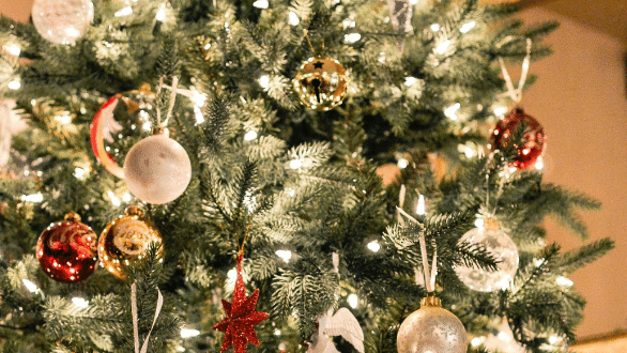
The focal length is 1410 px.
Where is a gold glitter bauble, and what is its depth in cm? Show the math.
Position in the image: (127, 242)
Endpoints: (106, 269), (146, 218)
Size in the image = √((146 − 106)² + (269 − 218)²) = 65 px
Actual size ≈ 7.3 cm
Distance = focal length × actual size ÷ size in the image = 1410 × 7.3 ÷ 65 = 158.4 cm
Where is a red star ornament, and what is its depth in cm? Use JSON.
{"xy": [241, 320], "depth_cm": 150.0}
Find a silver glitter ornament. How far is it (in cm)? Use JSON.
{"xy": [432, 340], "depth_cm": 146.7}
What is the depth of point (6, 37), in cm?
188.7
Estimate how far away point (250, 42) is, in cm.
171.9
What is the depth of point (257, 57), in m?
1.720
